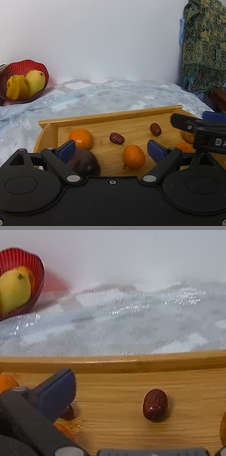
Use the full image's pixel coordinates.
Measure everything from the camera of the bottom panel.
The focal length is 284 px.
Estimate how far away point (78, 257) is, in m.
0.636
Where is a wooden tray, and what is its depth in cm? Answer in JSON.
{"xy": [134, 362], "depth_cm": 28.5}
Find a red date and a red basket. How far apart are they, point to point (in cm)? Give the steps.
Red date: pixel (156, 405), depth ~ 22.3 cm
Red basket: pixel (12, 260), depth ~ 58.4 cm
Offset in the image plane ~ 37.3 cm
Depth offset = 58.4 - 22.3 = 36.1 cm
Straight-line distance = sqrt(offset in the image plane**2 + depth offset**2) = sqrt(37.3**2 + 36.1**2) = 51.9 cm
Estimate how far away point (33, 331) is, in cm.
42.5
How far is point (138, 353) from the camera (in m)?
0.344
